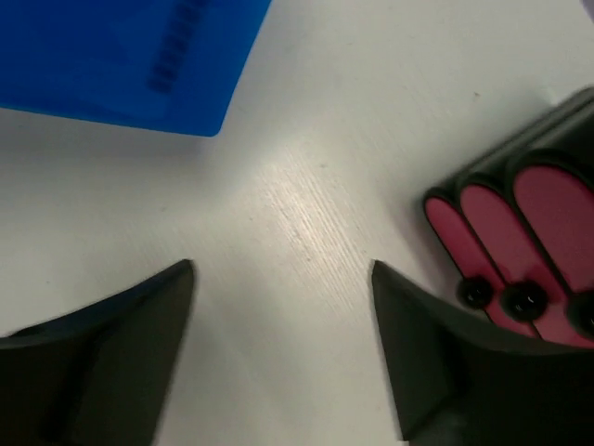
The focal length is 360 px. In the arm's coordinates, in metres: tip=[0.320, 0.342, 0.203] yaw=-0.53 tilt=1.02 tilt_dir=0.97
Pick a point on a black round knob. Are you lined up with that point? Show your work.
Black round knob: at (475, 292)
Going straight down, the gripper lands at: (266, 272)
Offset right in the picture ≈ 0.175 m
Offset up in the picture ≈ -0.017 m
Picture right, in the arm's axes = (cos(yaw), sin(yaw)) = (cos(-0.53), sin(-0.53)) = (0.863, -0.506)
Picture up, in the arm's axes = (-sin(yaw), cos(yaw)) = (0.506, 0.863)
Move = offset right × picture right + offset up × picture up = 0.175 × (0.863, -0.506) + (-0.017) × (0.506, 0.863) = (0.142, -0.103) m
Goal = tip + move = (0.320, 0.342) + (0.142, -0.103) = (0.462, 0.239) m
Length of the move = √(0.142² + (-0.103)²) = 0.175 m
Lined up (within 0.02 m)? 0.175 ≥ 0.02, so no
